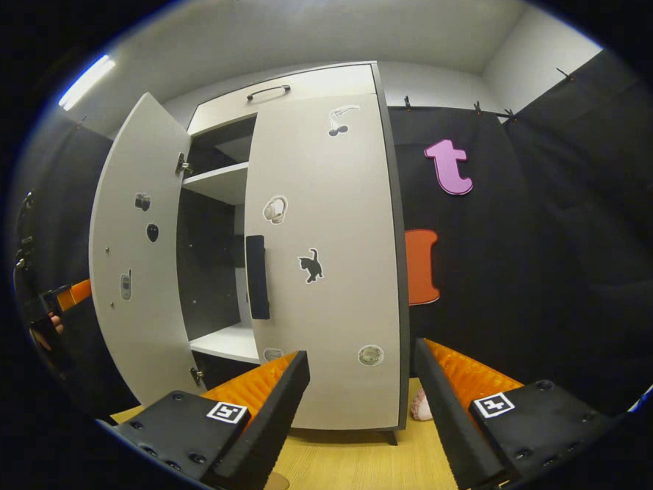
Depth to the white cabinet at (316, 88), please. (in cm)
45.0
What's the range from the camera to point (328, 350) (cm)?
36.5
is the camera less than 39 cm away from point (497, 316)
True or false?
false
